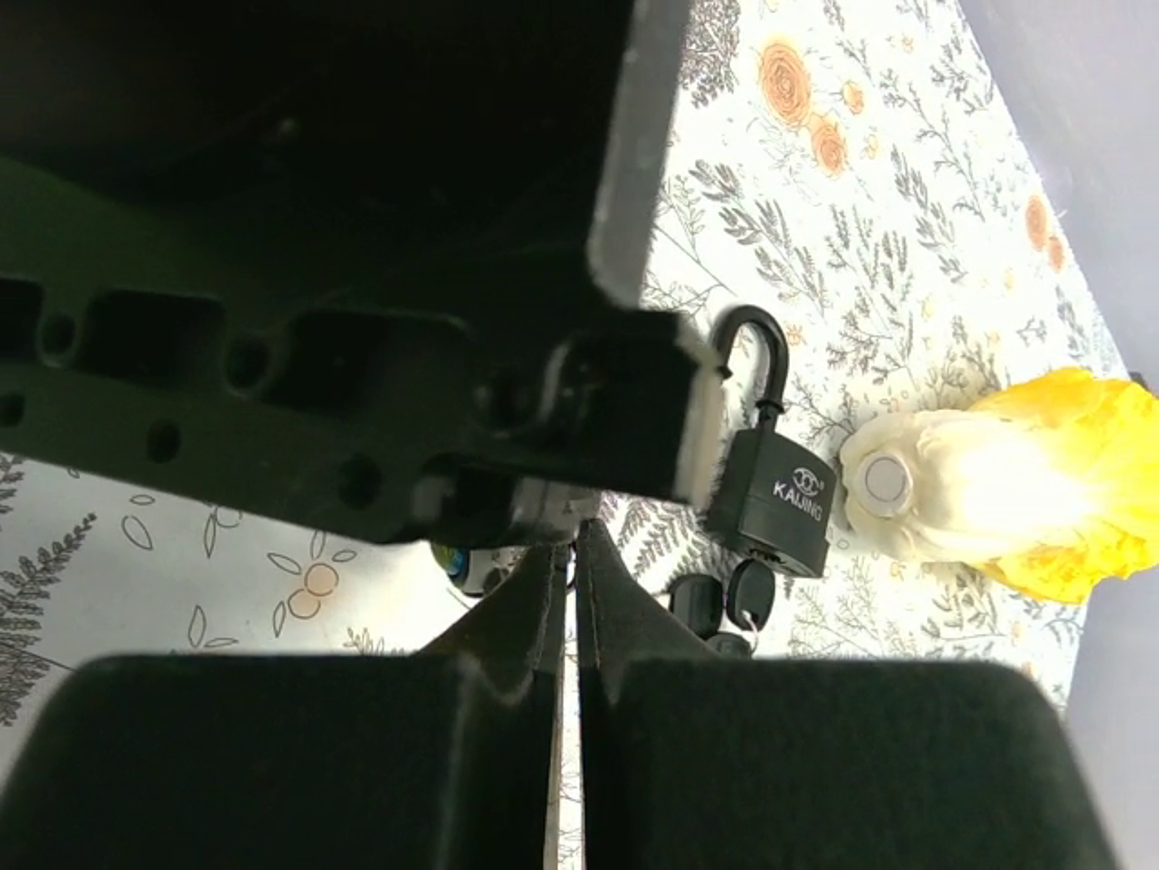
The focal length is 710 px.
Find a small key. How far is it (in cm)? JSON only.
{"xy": [754, 584], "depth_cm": 28.9}
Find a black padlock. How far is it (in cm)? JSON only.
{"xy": [770, 506], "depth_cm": 28.5}
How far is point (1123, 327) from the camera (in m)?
0.61
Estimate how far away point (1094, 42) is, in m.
0.44
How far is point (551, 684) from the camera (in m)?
0.07
